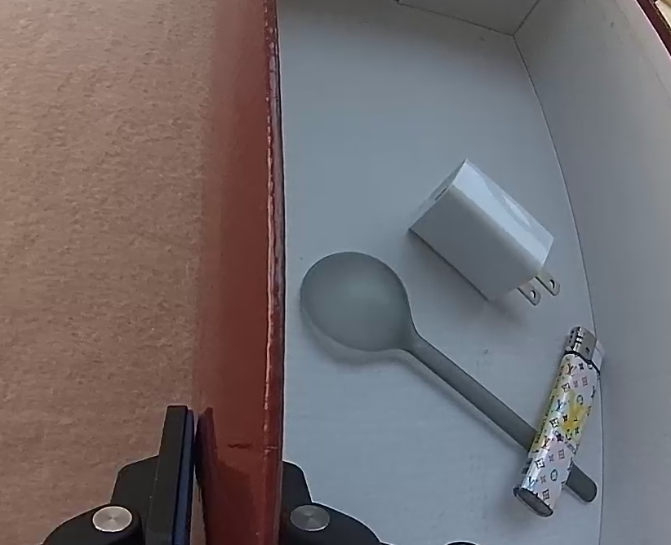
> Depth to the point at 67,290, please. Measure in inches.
6.0 inches
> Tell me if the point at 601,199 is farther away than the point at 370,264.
yes
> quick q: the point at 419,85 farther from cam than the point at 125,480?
yes
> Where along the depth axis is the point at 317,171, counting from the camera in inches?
7.8 inches
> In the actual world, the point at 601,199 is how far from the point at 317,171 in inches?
5.7 inches
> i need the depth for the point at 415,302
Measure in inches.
7.6 inches
